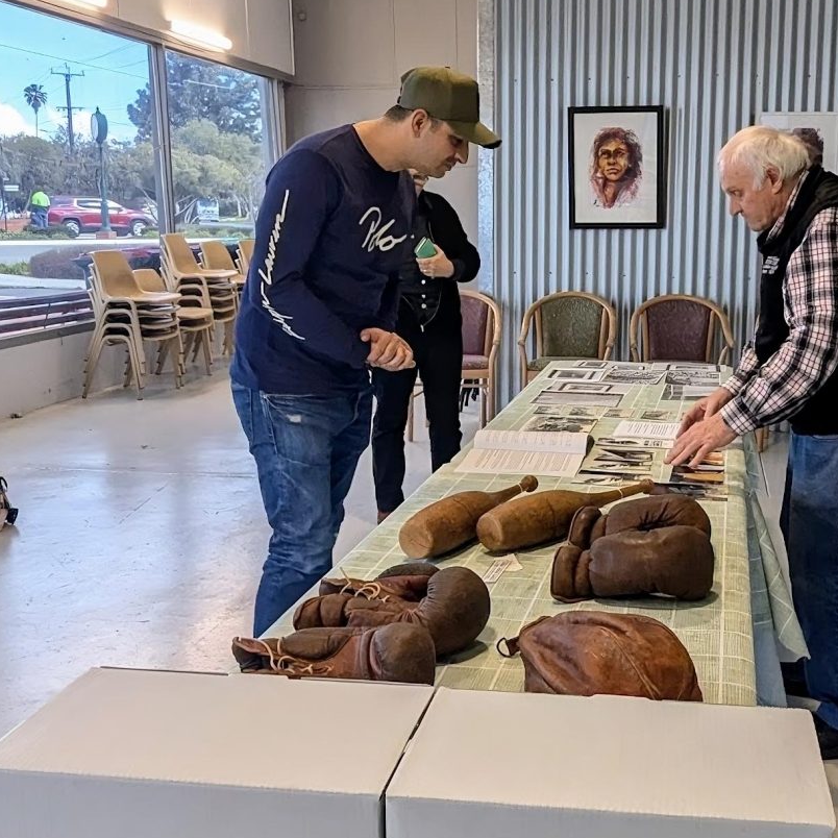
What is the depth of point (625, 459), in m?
3.12
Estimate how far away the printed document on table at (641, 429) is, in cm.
349.6
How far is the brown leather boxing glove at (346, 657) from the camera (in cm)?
151.9
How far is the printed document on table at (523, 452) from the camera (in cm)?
314.3
